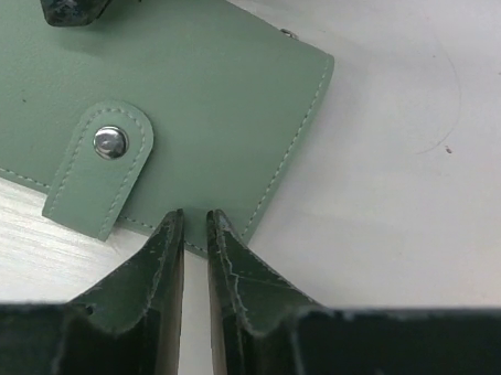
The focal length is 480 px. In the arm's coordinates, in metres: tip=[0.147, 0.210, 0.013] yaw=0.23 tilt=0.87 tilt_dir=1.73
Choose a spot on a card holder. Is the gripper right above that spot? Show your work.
Card holder: pixel (176, 86)
Where the gripper would land: (194, 218)
Error right in the picture ≈ -0.006 m
Error up in the picture ≈ 0.039 m
Picture right, in the arm's axes = (cos(yaw), sin(yaw)) = (cos(0.23), sin(0.23)) = (0.974, 0.228)
Picture up, in the arm's axes = (-sin(yaw), cos(yaw)) = (-0.228, 0.974)
Move = error right × picture right + error up × picture up = -0.006 × (0.974, 0.228) + 0.039 × (-0.228, 0.974) = (-0.015, 0.037) m
Goal = tip + move = (0.147, 0.210) + (-0.015, 0.037) = (0.132, 0.247) m
Distance to move = √((-0.015)² + 0.037²) = 0.040 m
Lined up (within 0.02 m)? 0.040 ≥ 0.02, so no
